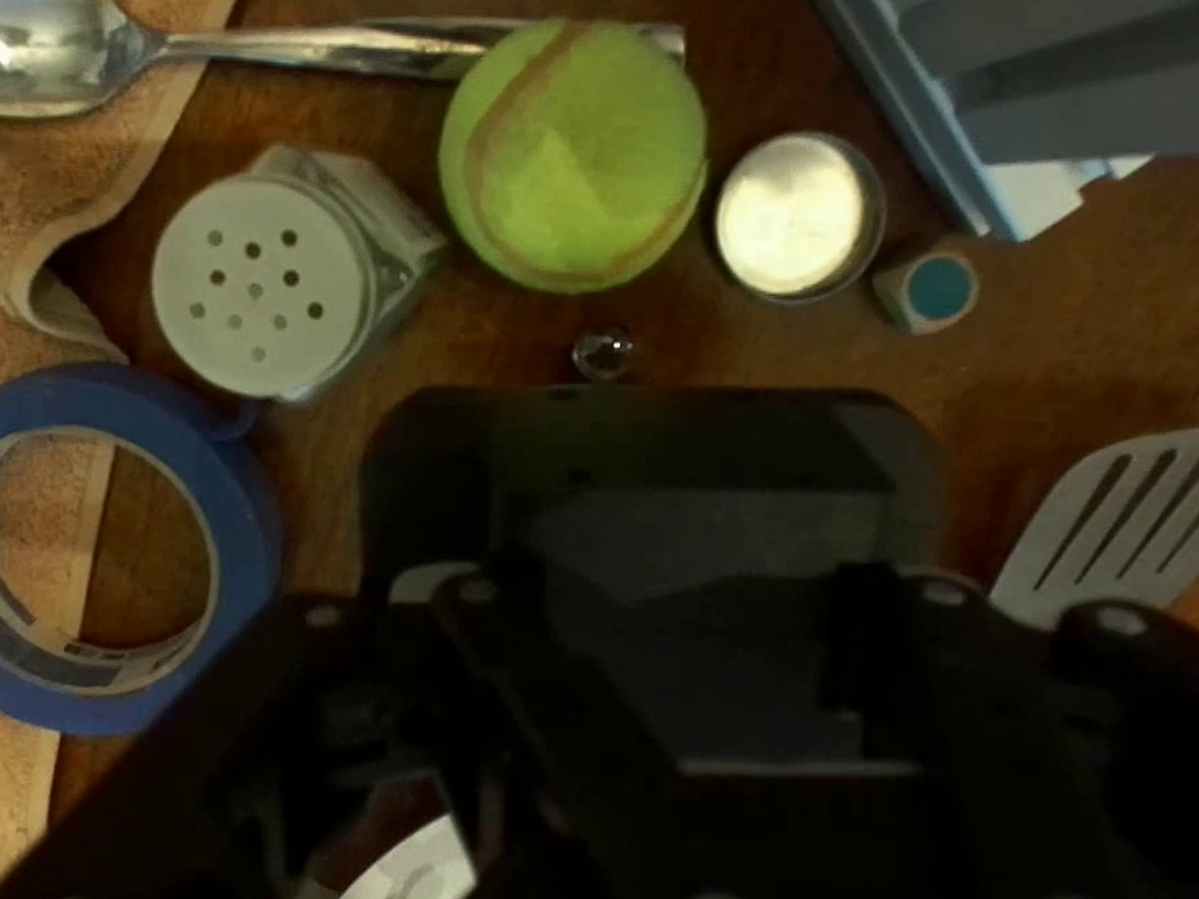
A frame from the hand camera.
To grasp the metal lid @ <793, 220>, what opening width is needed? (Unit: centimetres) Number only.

4.5

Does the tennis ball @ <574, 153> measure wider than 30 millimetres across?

Yes.

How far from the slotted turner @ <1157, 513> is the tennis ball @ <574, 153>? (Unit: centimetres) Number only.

18.0

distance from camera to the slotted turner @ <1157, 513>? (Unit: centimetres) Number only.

25.7

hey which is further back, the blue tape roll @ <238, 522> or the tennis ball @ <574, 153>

blue tape roll

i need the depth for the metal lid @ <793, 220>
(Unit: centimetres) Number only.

27.2

